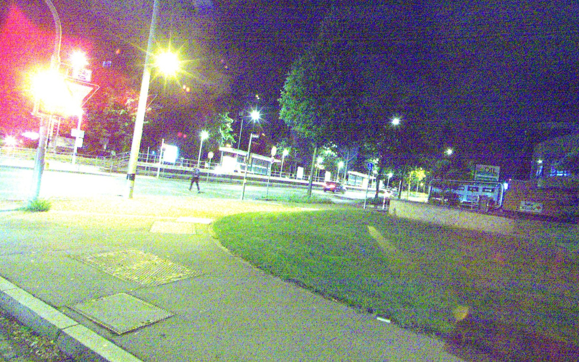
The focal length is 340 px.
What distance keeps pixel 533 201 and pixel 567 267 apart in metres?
59.9

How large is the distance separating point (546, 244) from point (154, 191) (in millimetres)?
17909

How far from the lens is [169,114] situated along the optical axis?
7134 cm

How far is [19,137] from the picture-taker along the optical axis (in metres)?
51.6

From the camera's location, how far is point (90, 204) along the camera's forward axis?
34.6ft

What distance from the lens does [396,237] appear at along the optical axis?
6406mm

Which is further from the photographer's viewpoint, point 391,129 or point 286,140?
point 286,140

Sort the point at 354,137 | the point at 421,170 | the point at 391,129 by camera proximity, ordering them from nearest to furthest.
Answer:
the point at 354,137
the point at 391,129
the point at 421,170

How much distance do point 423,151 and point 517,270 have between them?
132ft

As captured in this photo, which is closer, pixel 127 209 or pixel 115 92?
pixel 127 209

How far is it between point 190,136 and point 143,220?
158 feet

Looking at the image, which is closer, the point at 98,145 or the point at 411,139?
the point at 411,139

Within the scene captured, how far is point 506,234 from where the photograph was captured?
668 cm

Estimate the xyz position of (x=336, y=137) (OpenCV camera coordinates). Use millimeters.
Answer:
(3405, -2974, 24319)

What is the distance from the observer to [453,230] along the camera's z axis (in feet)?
22.0

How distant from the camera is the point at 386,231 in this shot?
674 cm

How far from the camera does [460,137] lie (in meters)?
58.0

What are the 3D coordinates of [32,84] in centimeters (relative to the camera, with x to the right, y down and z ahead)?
(-3194, -1156, 4380)

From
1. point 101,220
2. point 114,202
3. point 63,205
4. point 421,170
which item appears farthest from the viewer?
point 421,170

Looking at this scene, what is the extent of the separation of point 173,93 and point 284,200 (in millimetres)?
57880

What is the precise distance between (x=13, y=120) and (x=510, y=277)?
5559 centimetres

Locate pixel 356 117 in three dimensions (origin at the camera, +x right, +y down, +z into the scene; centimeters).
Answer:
(473, -434, 2389)

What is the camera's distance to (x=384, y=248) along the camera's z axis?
593 cm
